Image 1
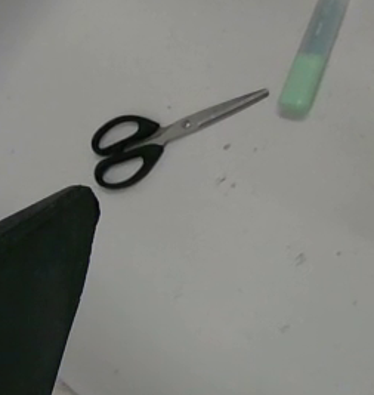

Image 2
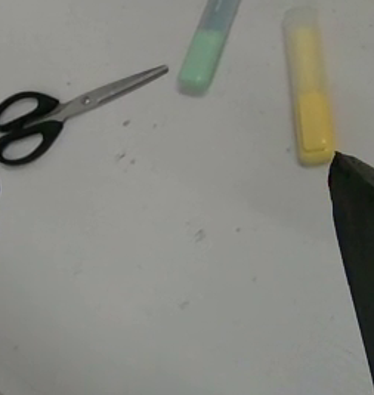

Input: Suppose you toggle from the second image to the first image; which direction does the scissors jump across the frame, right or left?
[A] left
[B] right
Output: [B] right
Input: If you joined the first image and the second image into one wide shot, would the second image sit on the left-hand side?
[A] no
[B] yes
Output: [A] no
